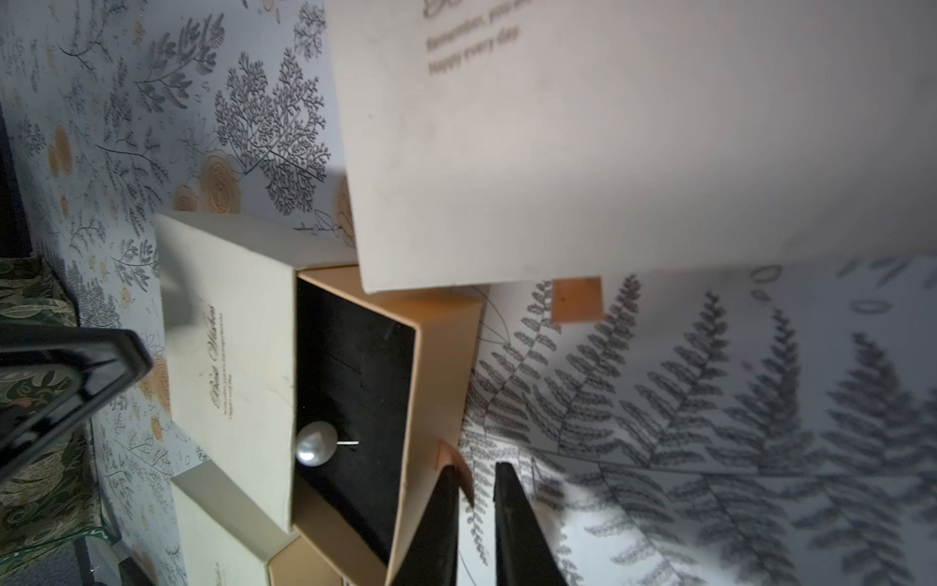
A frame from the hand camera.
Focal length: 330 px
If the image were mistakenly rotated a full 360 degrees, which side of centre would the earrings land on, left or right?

Left

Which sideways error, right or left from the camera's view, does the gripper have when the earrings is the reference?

Right

